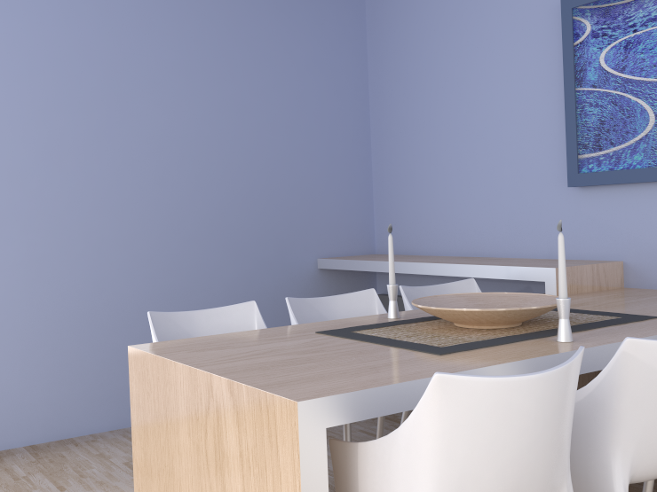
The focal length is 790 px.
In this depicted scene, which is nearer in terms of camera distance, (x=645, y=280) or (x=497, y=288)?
(x=645, y=280)

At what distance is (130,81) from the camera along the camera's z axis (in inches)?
166

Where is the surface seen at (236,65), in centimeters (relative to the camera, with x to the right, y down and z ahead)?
(-54, -107, 460)

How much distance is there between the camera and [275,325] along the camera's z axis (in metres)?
4.77

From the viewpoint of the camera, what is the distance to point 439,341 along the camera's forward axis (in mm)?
2342

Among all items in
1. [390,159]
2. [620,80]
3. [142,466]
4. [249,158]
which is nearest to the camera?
[142,466]

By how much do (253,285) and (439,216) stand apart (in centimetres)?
117

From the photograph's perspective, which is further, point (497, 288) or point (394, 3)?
point (394, 3)

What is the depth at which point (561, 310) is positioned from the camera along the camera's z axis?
89.6 inches

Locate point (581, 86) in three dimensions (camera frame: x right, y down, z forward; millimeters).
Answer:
(1178, -748, 3742)

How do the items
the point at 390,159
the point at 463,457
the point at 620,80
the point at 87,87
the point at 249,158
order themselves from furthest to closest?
the point at 390,159 > the point at 249,158 > the point at 87,87 > the point at 620,80 > the point at 463,457

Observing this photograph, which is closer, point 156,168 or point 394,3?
point 156,168

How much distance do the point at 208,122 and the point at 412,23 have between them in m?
1.39

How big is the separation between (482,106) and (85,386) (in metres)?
2.61

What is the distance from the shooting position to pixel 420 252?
483cm

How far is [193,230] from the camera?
4449 millimetres

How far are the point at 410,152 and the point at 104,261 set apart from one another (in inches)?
77.0

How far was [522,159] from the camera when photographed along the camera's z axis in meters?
4.14

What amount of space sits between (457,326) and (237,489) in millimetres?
1032

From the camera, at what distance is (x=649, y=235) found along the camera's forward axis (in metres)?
3.58

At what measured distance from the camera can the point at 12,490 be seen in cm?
327

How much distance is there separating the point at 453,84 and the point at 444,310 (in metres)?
2.36

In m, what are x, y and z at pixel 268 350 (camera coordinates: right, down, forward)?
(-0.18, 0.30, 2.30)
